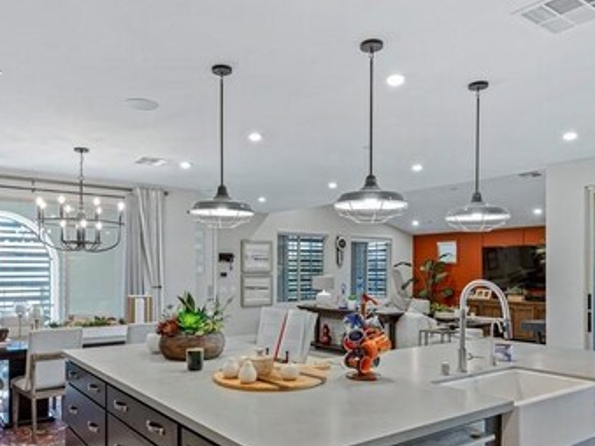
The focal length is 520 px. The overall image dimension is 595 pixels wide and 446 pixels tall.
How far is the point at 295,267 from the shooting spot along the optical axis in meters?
12.1

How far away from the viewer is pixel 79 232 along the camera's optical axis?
5.15m

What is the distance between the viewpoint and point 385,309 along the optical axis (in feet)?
26.1

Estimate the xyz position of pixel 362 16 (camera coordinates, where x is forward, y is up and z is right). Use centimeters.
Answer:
(255, 97, 30)

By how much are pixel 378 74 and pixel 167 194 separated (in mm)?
4901

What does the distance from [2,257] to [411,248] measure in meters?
10.3

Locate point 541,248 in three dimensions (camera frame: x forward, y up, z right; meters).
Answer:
(10.91, -0.56, 4.97)

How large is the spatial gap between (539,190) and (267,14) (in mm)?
8222

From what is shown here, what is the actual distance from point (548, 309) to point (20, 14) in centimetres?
571

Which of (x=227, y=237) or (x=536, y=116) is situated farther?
(x=227, y=237)

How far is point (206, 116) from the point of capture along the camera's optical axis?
4108mm

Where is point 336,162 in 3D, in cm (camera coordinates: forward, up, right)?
(588, 66, 42)

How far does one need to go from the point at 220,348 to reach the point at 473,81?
2.31 m

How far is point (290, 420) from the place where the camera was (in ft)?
5.98

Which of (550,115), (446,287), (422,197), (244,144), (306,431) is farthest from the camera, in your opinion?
(446,287)

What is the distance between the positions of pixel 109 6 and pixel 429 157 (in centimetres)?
399

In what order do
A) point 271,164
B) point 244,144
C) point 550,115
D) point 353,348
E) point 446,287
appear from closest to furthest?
point 353,348 → point 550,115 → point 244,144 → point 271,164 → point 446,287

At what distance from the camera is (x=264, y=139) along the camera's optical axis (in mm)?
4825

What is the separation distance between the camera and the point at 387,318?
301 inches

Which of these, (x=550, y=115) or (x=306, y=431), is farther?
(x=550, y=115)

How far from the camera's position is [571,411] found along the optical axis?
2408 mm

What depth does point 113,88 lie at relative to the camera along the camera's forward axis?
136 inches

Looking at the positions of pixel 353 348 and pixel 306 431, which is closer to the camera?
pixel 306 431
